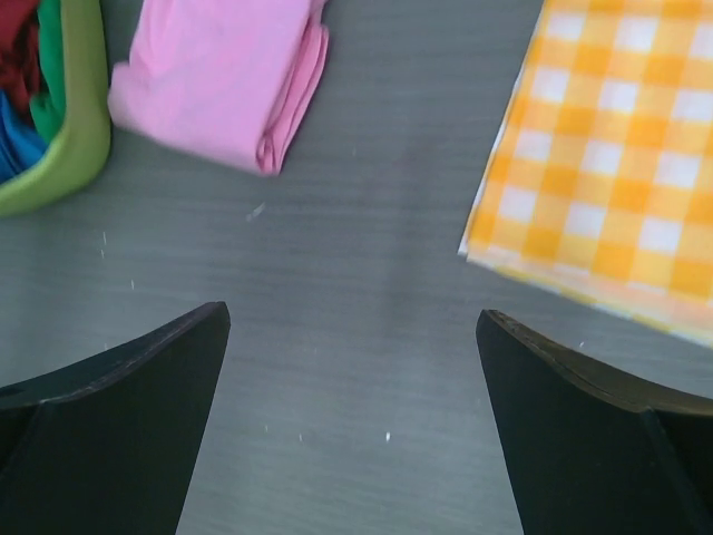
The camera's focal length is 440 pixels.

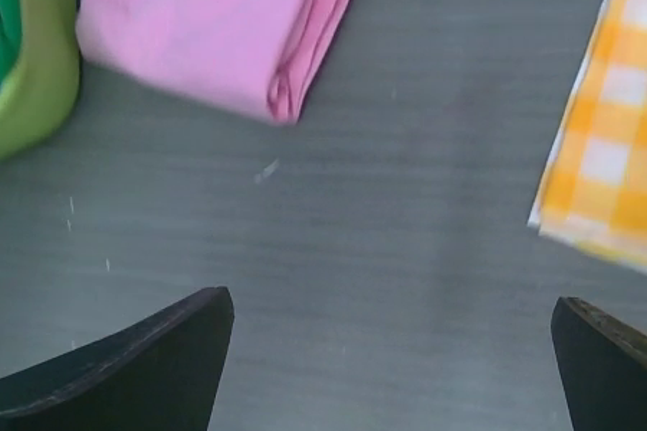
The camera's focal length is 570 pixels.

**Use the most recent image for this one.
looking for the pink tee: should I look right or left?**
left

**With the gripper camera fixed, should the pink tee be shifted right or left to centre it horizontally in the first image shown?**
right

